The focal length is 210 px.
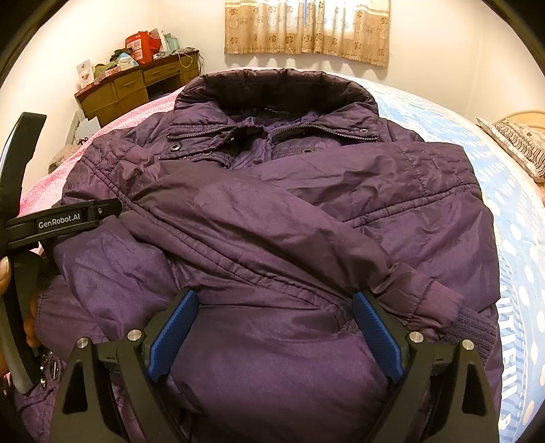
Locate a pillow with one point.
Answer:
(520, 143)

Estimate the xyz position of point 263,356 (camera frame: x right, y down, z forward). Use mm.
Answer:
(-5, 56, 84)

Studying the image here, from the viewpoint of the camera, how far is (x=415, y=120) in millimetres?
382

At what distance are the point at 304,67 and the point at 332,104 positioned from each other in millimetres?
1750

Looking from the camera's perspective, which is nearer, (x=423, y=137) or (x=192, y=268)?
(x=192, y=268)

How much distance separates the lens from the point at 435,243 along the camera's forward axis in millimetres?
119

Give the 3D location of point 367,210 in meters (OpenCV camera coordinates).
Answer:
(0.061, -0.015, 0.129)

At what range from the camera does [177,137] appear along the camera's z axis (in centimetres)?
20.2

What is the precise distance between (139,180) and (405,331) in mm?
213

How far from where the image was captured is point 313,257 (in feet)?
0.349

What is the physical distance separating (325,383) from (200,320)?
70 millimetres

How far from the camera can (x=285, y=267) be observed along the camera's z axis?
0.358 ft

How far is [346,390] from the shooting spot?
0.232ft

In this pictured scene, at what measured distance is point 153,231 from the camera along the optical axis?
0.122 meters

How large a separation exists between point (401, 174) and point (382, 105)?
452 millimetres

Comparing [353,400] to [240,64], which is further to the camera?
[240,64]

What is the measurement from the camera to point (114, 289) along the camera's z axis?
9.2 cm

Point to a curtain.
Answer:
[306,28]
